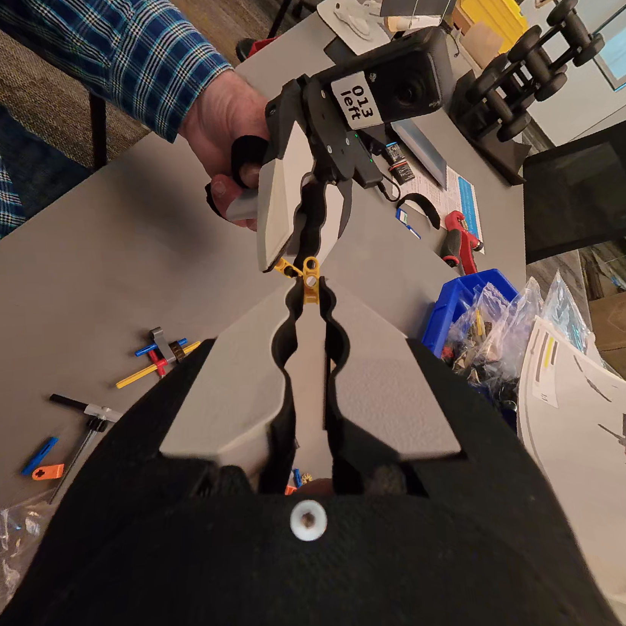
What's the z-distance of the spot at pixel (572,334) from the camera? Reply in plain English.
Depth: 0.364 m.

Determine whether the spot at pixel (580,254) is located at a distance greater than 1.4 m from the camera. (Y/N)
Y

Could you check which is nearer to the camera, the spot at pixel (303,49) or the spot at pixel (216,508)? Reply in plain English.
The spot at pixel (216,508) is nearer the lens.

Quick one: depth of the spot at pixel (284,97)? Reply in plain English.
Its depth is about 0.185 m.

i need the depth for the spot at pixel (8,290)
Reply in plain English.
The depth is 0.226 m.

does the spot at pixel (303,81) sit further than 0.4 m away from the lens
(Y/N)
N

